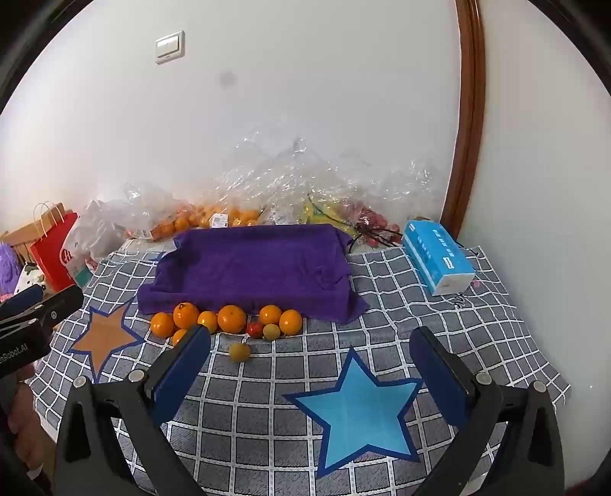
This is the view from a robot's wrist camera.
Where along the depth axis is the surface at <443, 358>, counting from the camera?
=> 7.2 centimeters
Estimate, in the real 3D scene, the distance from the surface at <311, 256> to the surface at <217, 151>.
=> 37.3 centimeters
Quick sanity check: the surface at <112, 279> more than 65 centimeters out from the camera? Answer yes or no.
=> no
